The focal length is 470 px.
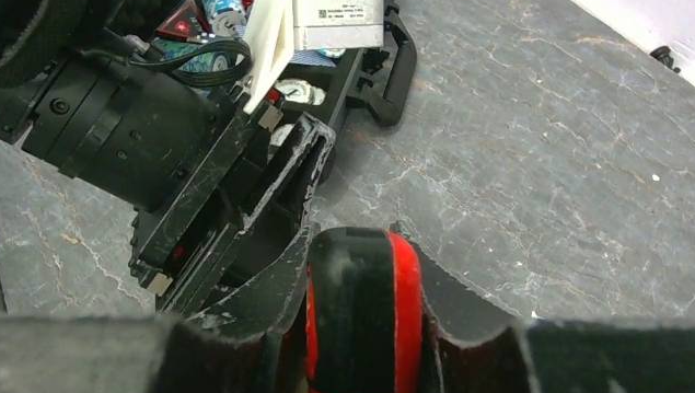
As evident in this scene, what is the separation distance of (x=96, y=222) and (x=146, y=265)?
0.27m

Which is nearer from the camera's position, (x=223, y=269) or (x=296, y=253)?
(x=296, y=253)

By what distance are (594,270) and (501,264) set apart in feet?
0.26

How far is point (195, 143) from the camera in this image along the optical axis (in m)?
0.19

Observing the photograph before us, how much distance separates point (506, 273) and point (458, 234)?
5.1 centimetres

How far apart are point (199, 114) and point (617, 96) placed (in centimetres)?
48.5

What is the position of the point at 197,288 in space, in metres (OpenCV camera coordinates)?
(-0.058, 0.035, 0.186)

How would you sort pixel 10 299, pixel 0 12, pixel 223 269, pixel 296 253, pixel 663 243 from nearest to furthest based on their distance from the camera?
pixel 296 253
pixel 0 12
pixel 223 269
pixel 10 299
pixel 663 243

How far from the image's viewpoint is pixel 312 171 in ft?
0.63

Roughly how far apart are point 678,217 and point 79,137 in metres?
0.48

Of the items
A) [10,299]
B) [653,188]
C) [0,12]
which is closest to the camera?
[0,12]

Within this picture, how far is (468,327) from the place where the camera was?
0.07 metres

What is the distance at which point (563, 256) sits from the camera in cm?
40.5

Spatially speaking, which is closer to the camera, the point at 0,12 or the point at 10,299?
the point at 0,12

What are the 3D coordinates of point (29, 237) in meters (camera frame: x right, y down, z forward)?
(-0.273, 0.034, 0.414)

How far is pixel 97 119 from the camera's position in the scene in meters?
0.17

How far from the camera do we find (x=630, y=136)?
0.48 meters

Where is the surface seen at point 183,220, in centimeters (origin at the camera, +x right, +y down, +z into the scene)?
(-6.4, 0.9, 18.8)

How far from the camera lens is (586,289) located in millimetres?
388

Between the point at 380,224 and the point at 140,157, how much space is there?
262 mm

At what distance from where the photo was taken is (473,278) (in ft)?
1.29

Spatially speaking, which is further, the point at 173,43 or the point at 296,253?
the point at 173,43

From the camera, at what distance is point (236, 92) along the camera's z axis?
19.6cm
